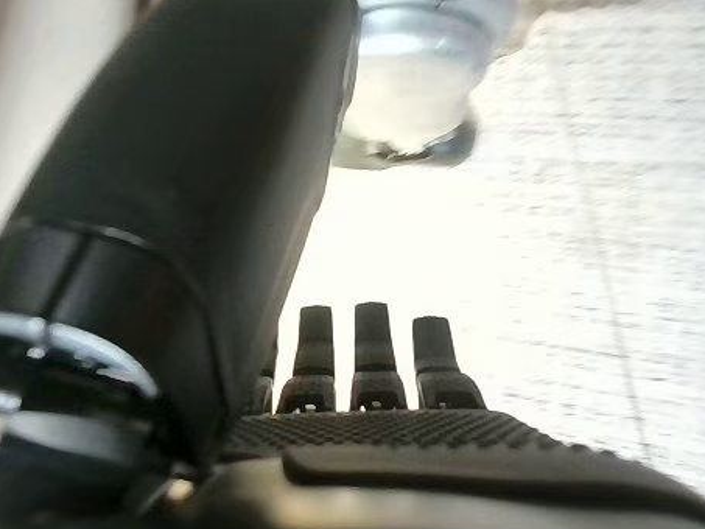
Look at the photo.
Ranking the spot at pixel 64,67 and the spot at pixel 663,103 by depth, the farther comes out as the spot at pixel 663,103.
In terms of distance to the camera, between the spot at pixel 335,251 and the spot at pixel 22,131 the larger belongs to the spot at pixel 335,251.
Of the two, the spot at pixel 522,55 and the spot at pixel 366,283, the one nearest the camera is the spot at pixel 522,55.
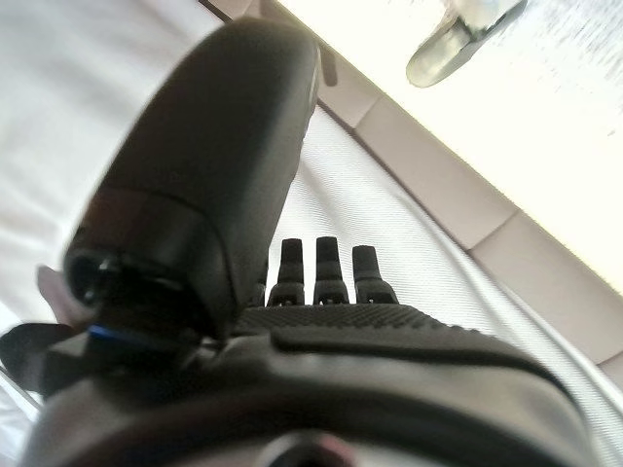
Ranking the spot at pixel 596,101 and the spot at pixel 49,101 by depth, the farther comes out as the spot at pixel 596,101.
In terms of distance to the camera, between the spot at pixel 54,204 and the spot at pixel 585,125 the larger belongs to the spot at pixel 585,125.
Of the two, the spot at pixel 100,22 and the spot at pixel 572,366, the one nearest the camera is the spot at pixel 100,22.
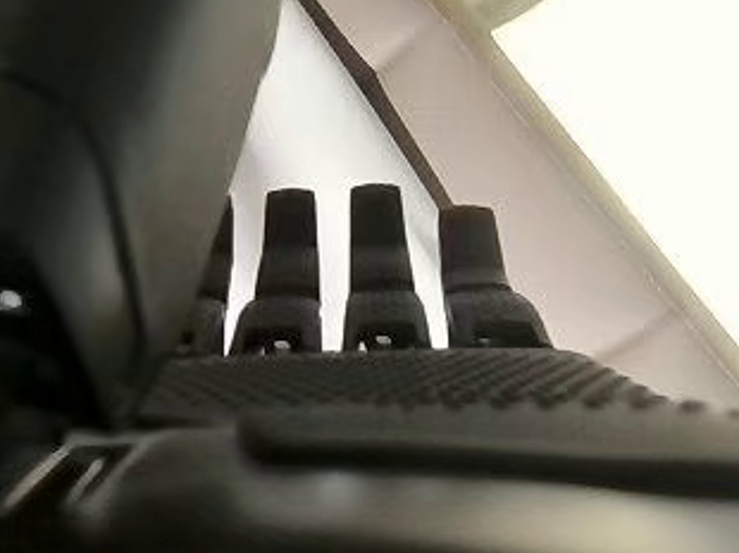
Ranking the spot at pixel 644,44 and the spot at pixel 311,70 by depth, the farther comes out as the spot at pixel 644,44.
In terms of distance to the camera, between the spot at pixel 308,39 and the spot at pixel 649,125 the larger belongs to the spot at pixel 649,125.
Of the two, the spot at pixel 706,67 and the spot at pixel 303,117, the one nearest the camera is the spot at pixel 303,117.
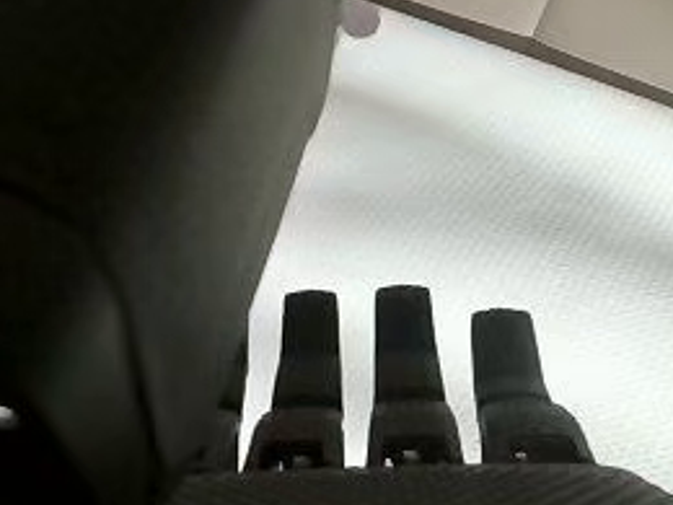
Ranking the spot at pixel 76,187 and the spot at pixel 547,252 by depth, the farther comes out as the spot at pixel 547,252.
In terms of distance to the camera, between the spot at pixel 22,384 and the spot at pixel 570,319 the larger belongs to the spot at pixel 570,319.
